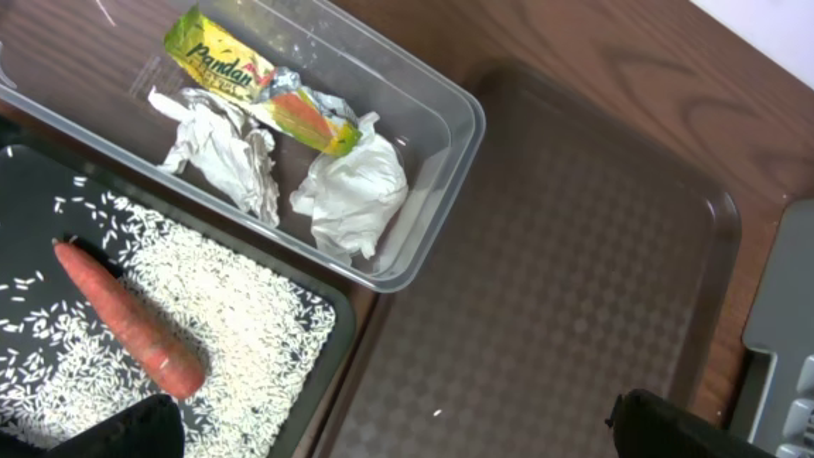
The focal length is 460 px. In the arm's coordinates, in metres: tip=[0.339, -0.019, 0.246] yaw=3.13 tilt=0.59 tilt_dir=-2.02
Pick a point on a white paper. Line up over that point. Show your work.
White paper: at (223, 143)
Going straight down, the gripper lands at: (300, 323)
Gap right in the picture ~ -0.053 m
Gap up in the picture ~ 0.118 m
Picture right, in the arm's axes = (cos(yaw), sin(yaw)) = (cos(3.13), sin(3.13)) = (-1.000, 0.012)
Picture up, in the arm's axes = (-sin(yaw), cos(yaw)) = (-0.012, -1.000)
Move = gap right * picture right + gap up * picture up = -0.053 * (-1.000, 0.012) + 0.118 * (-0.012, -1.000) = (0.052, -0.119) m
Target = tip + move = (0.339, -0.019) + (0.052, -0.119) = (0.391, -0.138) m
Distance to move = sqrt(0.052**2 + (-0.119)**2) = 0.130 m
Lined up before moving (within 0.02 m)? 0.130 >= 0.02, so no
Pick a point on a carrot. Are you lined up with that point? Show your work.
Carrot: at (154, 347)
Going straight down, the gripper lands at: (300, 323)
Gap right in the picture ~ -0.093 m
Gap up in the picture ~ -0.013 m
Picture right, in the arm's axes = (cos(yaw), sin(yaw)) = (cos(3.13), sin(3.13)) = (-1.000, 0.012)
Picture up, in the arm's axes = (-sin(yaw), cos(yaw)) = (-0.012, -1.000)
Move = gap right * picture right + gap up * picture up = -0.093 * (-1.000, 0.012) + (-0.013) * (-0.012, -1.000) = (0.093, 0.012) m
Target = tip + move = (0.339, -0.019) + (0.093, 0.012) = (0.432, -0.007) m
Distance to move = sqrt(0.093**2 + 0.012**2) = 0.094 m
Lined up (within 0.02 m)? 0.094 >= 0.02, so no
